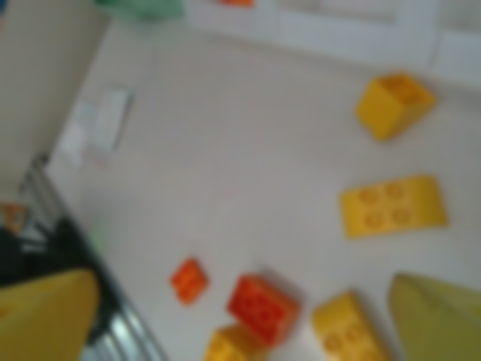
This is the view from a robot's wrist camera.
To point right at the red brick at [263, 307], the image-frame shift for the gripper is down.
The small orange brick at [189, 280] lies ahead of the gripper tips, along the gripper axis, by 0.136 m.
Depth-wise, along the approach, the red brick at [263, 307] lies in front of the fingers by 0.085 m.
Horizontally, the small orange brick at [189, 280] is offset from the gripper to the left.
